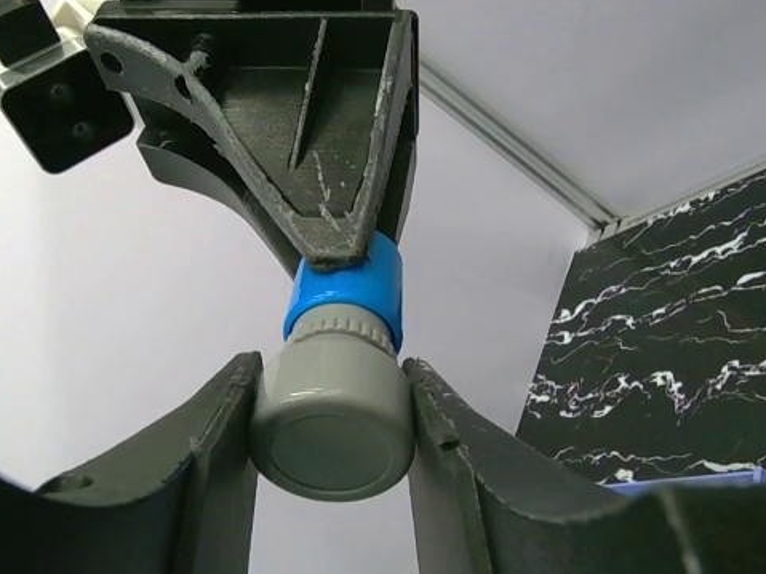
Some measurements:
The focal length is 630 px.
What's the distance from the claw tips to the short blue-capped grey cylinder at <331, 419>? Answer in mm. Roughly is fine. 36
